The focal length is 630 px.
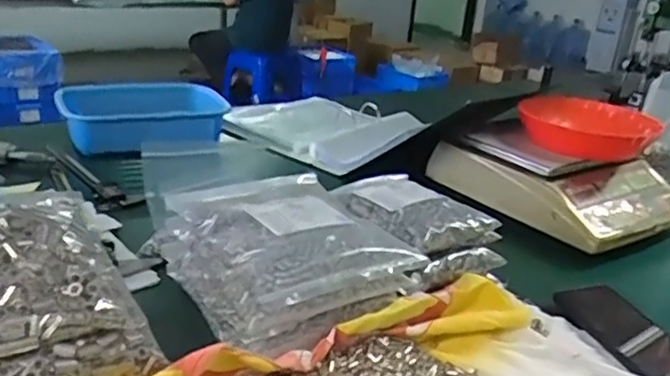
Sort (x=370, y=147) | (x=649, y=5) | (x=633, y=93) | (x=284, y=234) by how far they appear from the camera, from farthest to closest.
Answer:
(x=633, y=93), (x=649, y=5), (x=370, y=147), (x=284, y=234)

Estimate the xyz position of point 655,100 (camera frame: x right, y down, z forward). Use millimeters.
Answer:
(502, -137, 992)

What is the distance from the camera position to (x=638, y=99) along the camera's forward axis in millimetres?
1811

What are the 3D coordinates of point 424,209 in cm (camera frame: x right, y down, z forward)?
(10.2, 2.5, 72.5)

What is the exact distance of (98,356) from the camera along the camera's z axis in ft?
1.452

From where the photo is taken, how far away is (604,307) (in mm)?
739

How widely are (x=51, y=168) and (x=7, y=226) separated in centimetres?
50.0

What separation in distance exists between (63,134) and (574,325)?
87.9cm

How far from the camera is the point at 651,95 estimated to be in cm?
97.4

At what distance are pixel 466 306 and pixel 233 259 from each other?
0.816 ft

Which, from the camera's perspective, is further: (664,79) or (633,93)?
(633,93)

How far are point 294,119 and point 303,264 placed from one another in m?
0.778

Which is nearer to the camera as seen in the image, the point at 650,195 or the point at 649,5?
the point at 650,195

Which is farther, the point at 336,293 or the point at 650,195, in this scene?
the point at 650,195

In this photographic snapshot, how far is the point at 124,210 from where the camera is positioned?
0.906 meters

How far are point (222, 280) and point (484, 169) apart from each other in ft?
1.637

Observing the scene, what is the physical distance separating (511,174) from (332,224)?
0.393 m

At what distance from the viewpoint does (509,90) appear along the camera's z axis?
2.004m

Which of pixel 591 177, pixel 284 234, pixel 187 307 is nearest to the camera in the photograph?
pixel 284 234

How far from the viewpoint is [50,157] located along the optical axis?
3.297 ft

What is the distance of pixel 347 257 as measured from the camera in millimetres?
604

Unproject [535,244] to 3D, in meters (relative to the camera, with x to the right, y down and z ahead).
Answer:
(0.297, 0.084, 0.936)

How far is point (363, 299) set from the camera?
2.062 ft
